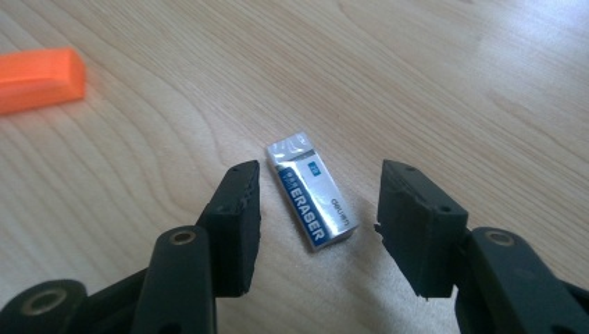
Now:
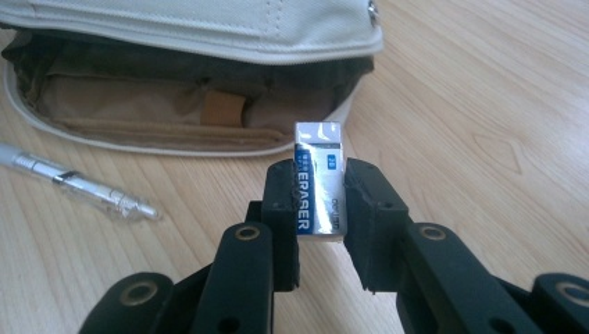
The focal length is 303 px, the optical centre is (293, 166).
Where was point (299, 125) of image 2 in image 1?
moved
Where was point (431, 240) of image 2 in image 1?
on the gripper
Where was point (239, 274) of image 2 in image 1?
on the gripper
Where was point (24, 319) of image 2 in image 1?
out of view
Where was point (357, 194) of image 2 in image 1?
on the gripper
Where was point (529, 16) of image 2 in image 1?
out of view
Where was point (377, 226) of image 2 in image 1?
on the gripper
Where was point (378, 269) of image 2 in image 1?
on the gripper
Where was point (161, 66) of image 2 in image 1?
out of view
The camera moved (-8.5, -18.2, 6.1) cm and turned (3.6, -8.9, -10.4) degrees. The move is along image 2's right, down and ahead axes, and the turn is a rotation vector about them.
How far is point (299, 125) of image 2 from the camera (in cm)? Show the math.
Same point in image 1: it moved, so can't triangulate
Estimated depth ≈ 9.4 cm
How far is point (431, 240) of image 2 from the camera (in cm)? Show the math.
Same point in image 1: it moves with the camera, so can't triangulate
Estimated depth ≈ 6.7 cm
